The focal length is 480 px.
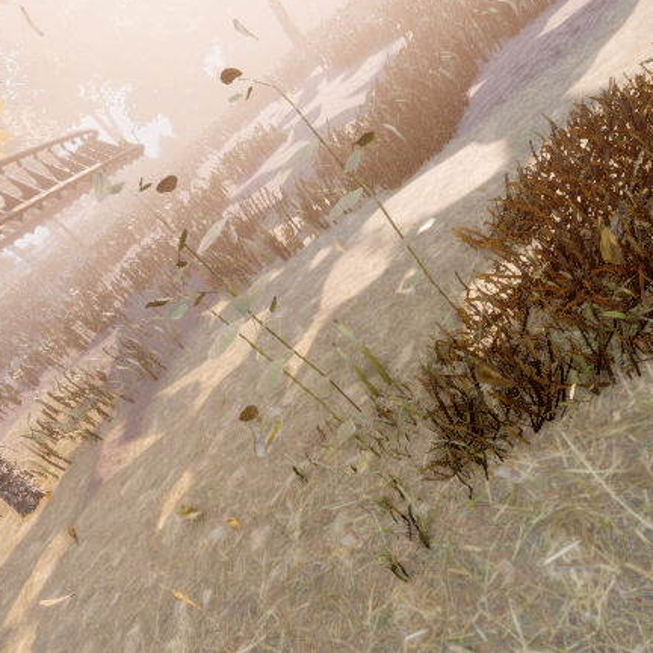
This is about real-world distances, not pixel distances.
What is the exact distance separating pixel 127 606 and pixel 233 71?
20.2 feet

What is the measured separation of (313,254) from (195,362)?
420 cm

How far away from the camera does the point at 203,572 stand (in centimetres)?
520

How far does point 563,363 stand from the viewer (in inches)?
147

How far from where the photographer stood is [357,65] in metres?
25.3

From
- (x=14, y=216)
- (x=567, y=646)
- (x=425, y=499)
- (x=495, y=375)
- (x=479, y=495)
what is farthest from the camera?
(x=14, y=216)

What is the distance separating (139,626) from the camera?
17.5ft

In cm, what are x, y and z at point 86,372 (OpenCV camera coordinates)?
(-825, 163, 1642)

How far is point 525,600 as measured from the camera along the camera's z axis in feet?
8.85

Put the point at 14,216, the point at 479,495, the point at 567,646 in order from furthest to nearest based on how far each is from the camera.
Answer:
the point at 14,216 → the point at 479,495 → the point at 567,646

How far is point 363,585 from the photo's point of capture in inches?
140

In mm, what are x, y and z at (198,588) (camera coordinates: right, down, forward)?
(-1382, 2841, 5034)

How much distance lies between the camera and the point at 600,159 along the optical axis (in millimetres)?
5289

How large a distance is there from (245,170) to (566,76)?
1895cm

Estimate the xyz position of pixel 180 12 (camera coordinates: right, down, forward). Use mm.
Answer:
(-22897, -48734, 78439)

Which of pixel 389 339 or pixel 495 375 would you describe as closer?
pixel 495 375

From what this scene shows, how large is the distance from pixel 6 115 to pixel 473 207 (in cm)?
6490

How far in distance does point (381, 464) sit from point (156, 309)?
15.2 metres

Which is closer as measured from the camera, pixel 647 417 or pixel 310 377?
pixel 647 417

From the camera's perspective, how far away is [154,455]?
31.6 ft

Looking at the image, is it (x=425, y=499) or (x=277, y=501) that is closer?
(x=425, y=499)

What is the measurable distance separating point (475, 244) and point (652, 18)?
16.4ft

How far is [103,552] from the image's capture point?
7.91 meters
